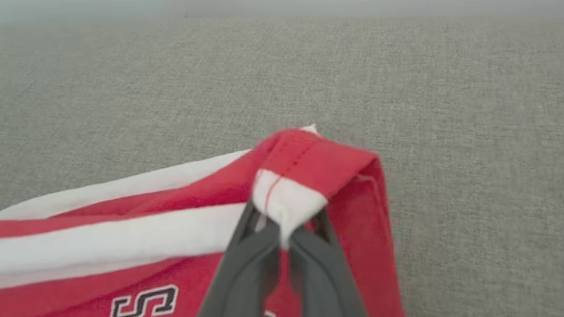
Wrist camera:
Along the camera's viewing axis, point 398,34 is 25 centimeters out.
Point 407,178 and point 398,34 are 11 centimeters apart.
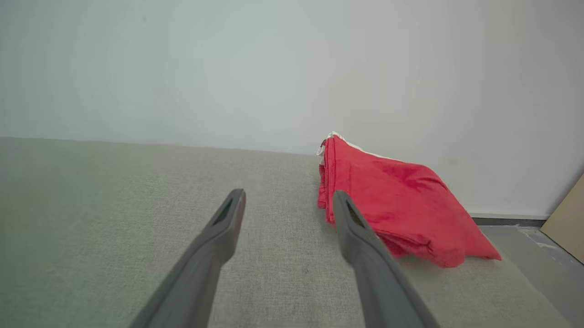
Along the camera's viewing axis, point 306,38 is 54 centimeters out.
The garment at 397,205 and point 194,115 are 56 centimeters apart.
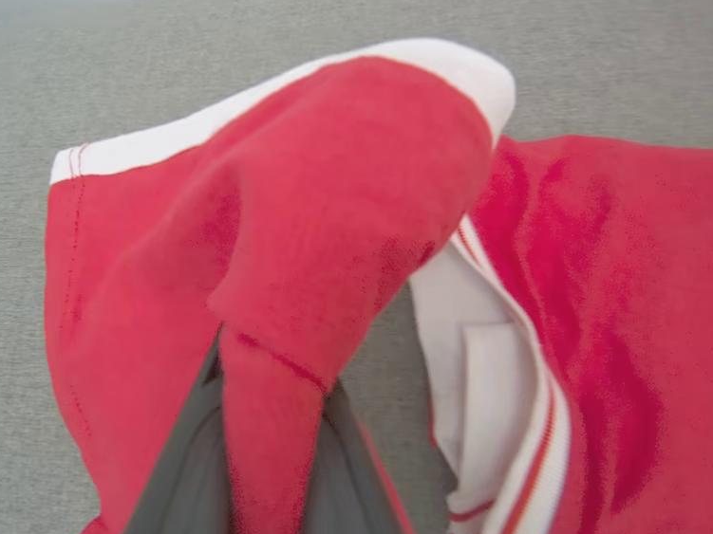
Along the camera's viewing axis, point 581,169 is 20 centimeters out.
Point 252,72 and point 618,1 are 19 centimeters apart.
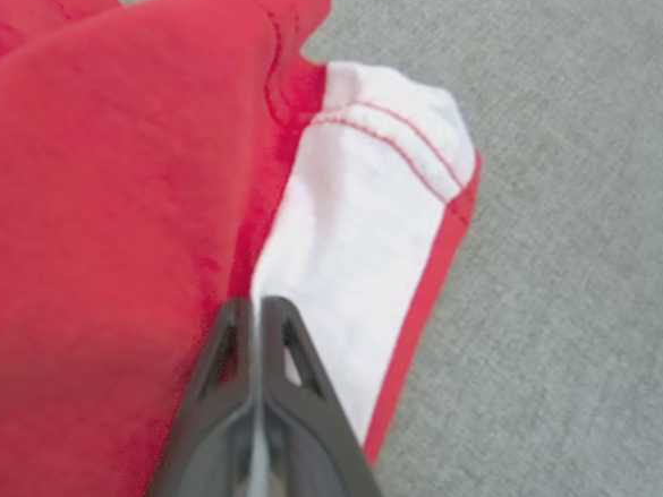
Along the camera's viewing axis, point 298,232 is 11 centimeters out.
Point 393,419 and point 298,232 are 4 centimeters apart.
